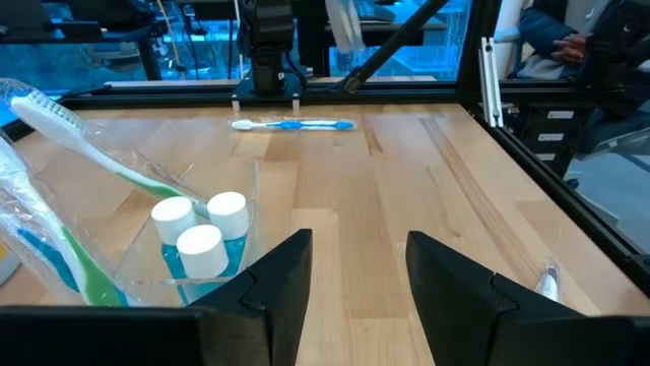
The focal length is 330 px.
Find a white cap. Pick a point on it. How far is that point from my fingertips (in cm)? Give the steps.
Where the fingertips would meet: at (358, 243), depth ≈ 11.0 cm
White cap: at (199, 244), depth ≈ 16.7 cm
Forward = object depth - fingertip depth = 16.7 - 11.0 = 5.7 cm
Right of the fingertips ≈ -7.6 cm
Down from the fingertips ≈ 1.0 cm
Straight-line distance = √(forward² + right² + down²) = √(5.7² + (-7.6)² + 1.0²) = 9.6 cm
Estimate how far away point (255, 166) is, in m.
0.422
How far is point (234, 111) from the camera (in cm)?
58.2
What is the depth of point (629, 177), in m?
1.851
